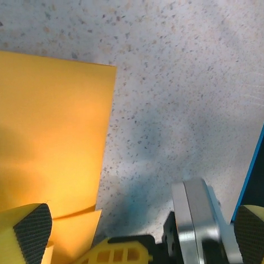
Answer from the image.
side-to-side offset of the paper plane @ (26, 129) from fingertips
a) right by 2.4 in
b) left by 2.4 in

b)

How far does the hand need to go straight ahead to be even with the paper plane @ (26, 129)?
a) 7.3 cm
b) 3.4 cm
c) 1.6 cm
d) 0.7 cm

b)

